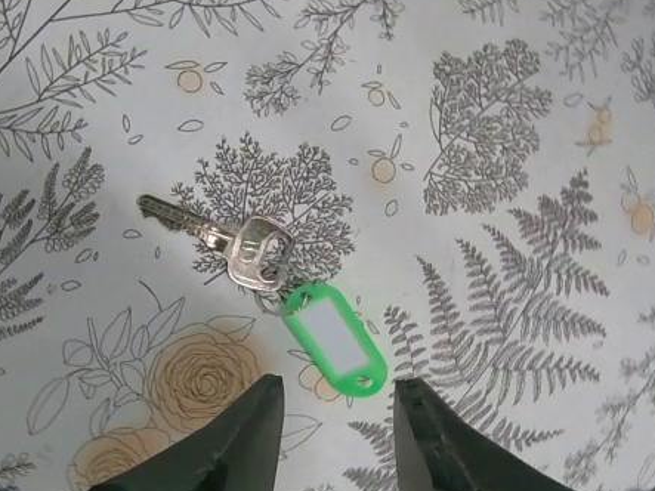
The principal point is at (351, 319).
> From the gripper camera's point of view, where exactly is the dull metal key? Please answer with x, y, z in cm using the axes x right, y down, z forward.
(-3.1, -1.7, 19.9)
